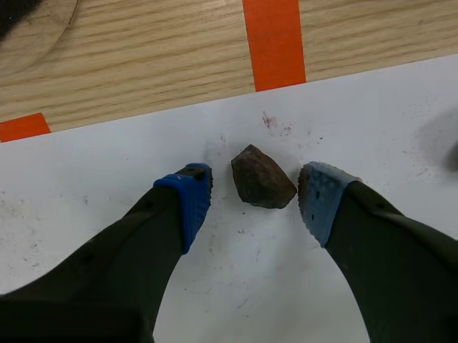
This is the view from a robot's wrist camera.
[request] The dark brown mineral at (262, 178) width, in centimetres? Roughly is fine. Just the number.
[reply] 3
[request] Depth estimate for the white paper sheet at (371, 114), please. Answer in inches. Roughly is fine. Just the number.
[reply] 4
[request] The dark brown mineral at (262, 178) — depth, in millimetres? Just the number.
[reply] 103
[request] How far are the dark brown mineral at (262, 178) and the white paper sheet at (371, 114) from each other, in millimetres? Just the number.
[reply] 53
